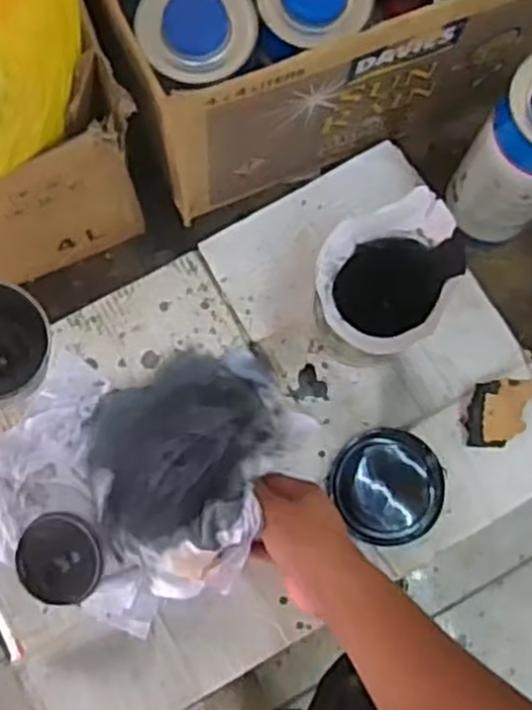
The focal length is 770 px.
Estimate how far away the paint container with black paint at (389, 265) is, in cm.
65.1
